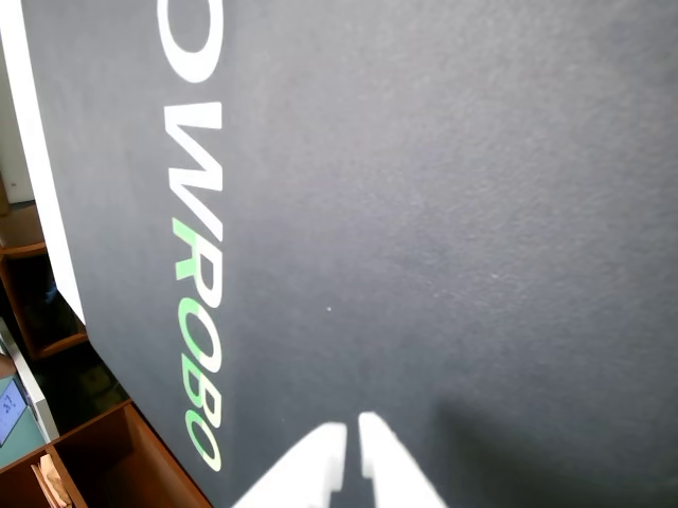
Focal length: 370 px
1. From the camera's point of view, is the spot at (301, 322) more than 70 mm away?
Yes.
2. From the camera's point of view, is the spot at (534, 131) more than 30 mm away?
Yes.
3. From the camera's point of view, is the spot at (653, 418) more than 100 mm away?
No.
4. From the camera's point of view, is the spot at (331, 50) more than 100 mm away?
No.
5. From the camera's point of view, is the spot at (458, 134) more than 200 mm away?
No.
